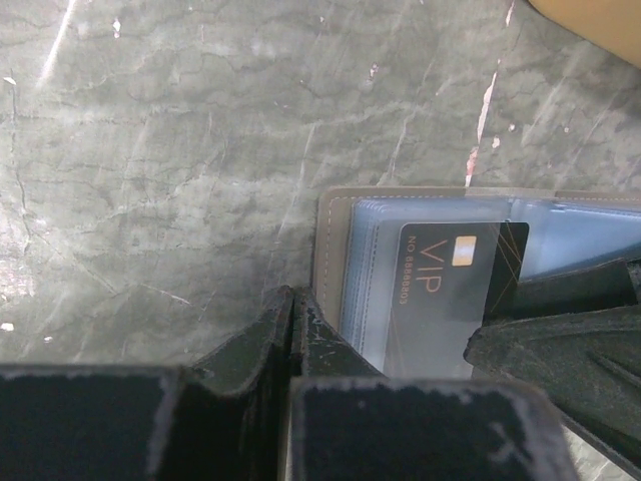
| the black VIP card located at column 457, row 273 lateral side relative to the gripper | Right. |
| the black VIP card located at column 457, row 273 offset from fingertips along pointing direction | 10 mm. |
